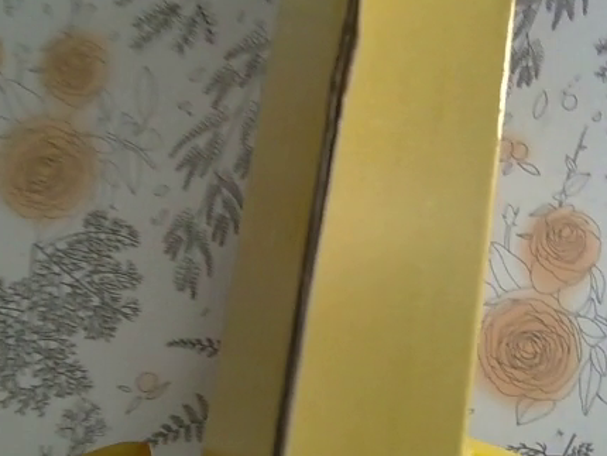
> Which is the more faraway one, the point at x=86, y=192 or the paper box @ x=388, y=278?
point at x=86, y=192
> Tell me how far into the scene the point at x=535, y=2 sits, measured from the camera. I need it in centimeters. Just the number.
22.4
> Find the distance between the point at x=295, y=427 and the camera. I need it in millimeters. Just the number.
62
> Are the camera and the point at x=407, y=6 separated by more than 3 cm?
yep
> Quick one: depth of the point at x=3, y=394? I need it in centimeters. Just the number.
19.5
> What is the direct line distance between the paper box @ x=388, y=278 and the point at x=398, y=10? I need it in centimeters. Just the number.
3.5
